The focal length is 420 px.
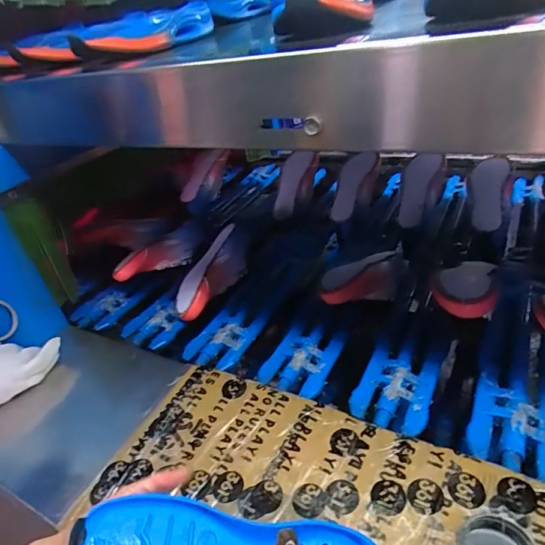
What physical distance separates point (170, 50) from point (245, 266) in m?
0.39

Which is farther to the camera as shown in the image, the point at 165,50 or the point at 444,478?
the point at 165,50

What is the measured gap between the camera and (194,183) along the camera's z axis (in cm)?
106.0

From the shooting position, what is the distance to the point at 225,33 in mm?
728

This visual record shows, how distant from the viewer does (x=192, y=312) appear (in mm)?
730

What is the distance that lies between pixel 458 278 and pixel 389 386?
17.9 centimetres

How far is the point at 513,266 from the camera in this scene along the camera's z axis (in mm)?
725

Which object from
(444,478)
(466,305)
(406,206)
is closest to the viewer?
(444,478)

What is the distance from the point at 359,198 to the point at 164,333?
49.5cm

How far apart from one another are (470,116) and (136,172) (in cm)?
69.0

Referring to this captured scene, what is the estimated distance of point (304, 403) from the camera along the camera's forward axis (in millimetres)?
517

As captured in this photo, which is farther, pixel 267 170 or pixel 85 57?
pixel 267 170

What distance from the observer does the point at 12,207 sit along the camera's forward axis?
26.30 inches

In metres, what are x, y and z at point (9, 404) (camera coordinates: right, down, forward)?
(-0.379, 0.190, 0.600)

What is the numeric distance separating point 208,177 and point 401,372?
27.90 inches

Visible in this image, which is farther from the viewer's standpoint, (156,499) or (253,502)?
(253,502)

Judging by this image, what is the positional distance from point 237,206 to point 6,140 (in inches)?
22.65

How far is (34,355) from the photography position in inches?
24.32

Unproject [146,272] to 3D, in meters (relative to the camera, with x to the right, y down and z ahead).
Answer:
(-0.251, -0.001, 0.833)

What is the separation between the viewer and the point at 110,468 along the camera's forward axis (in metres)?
0.49

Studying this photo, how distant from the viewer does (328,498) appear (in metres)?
0.42

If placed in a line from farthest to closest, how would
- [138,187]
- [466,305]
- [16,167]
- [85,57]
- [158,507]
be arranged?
[138,187]
[16,167]
[85,57]
[466,305]
[158,507]

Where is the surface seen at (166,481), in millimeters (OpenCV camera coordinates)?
(-91, 180, 359)
